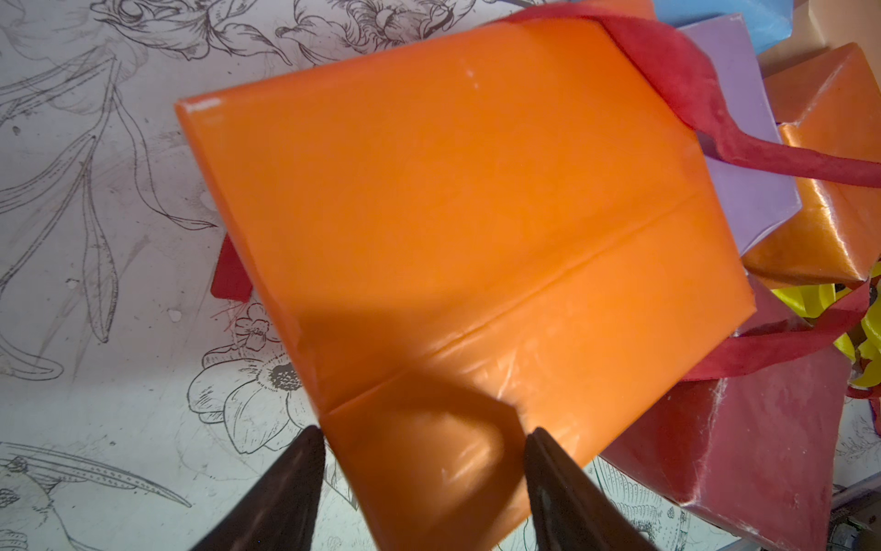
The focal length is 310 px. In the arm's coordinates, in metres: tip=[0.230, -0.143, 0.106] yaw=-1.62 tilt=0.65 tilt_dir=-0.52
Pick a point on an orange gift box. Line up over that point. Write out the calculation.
Orange gift box: pixel (463, 190)
Where the gripper would land: (425, 445)
Gap right in the image ≈ 0.007 m
Gap up in the image ≈ 0.072 m
Image right, in the arm's axes = (cos(yaw), sin(yaw)) = (cos(-1.62), sin(-1.62)) = (-0.049, -0.999)
Image up, in the arm's axes = (-sin(yaw), cos(yaw)) = (0.999, -0.049)
Move = gap right · image right + gap up · image up = 0.007 · (-0.049, -0.999) + 0.072 · (0.999, -0.049) = (0.072, -0.011) m
Target = tip + move = (0.230, -0.143) + (0.072, -0.011) = (0.302, -0.154) m
Distance to move = √(0.072² + (-0.011)²) = 0.073 m
Lined up before moving (within 0.02 m)? 0.073 ≥ 0.02, so no
